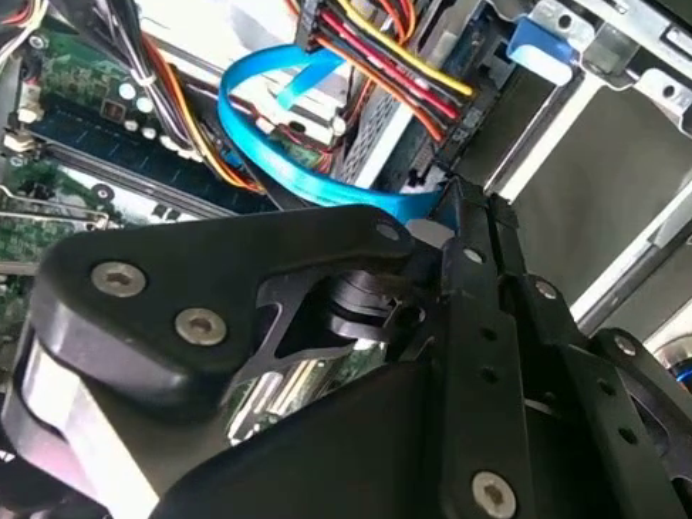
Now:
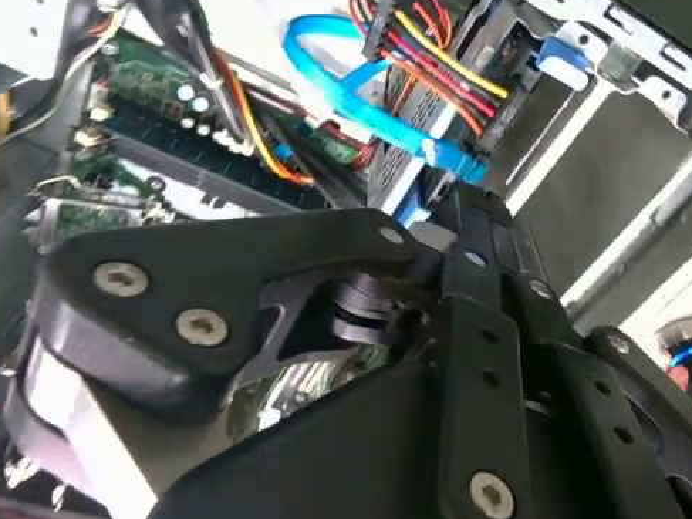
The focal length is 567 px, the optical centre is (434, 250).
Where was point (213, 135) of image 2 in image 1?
[161, 139]
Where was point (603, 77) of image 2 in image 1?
[590, 70]
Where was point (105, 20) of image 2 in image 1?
[26, 8]
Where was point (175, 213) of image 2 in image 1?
[125, 225]
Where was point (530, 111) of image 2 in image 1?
[502, 113]
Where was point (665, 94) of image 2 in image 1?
[668, 90]
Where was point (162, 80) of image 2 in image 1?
[102, 77]
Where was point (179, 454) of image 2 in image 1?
on the gripper
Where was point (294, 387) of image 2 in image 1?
[258, 416]
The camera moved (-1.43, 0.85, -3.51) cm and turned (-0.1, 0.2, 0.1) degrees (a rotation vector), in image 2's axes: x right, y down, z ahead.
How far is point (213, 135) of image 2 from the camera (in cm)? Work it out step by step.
Match in image 1: (161, 139)
Lens distortion: small
Corrected for the turn = (161, 139) rotated by (0.1, -0.2, -0.1) degrees = (158, 138)
Disparity in x = 158 - 213 = -55 px
Pixels from centre = 158 - 434 = -276 px
Depth = (focal length · move right - pixels from centre · move ahead) / disparity = (567 · (-1.43) - (-276) · (-3.51)) / (-55) = (-810.81 - 968.76) / (-55) = -1779.57 / (-55) = 32.4 cm
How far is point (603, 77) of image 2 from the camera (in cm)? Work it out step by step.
Match in image 1: (590, 70)
Lens distortion: small
Corrected for the turn = (590, 70) rotated by (0.1, -0.2, -0.1) degrees = (588, 69)
Disparity in x = 588 - 603 = -15 px
Pixels from centre = 588 - 434 = 154 px
Depth = (focal length · move right - pixels from centre · move ahead) / disparity = (567 · (-1.43) - 154 · (-3.51)) / (-15) = (-810.81 - (-540.54)) / (-15) = -270.27 / (-15) = 18.0 cm
